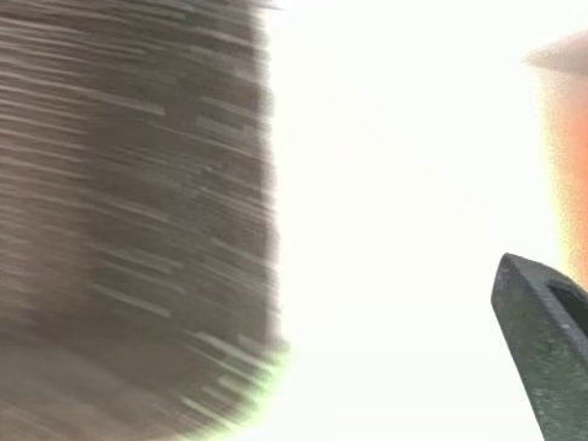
The camera sees pixel [586, 339] at a depth of eleven centimetres.
From where the picture was taken, pixel [122, 341] is about twenty-eight centimetres away.
In this image, the depth of pixel [398, 6] is roughly forty-two centimetres.
The range from the camera to pixel [128, 67] is thirty-two centimetres.
Of pixel [330, 351] and pixel [515, 206], the camera is closer to pixel [330, 351].
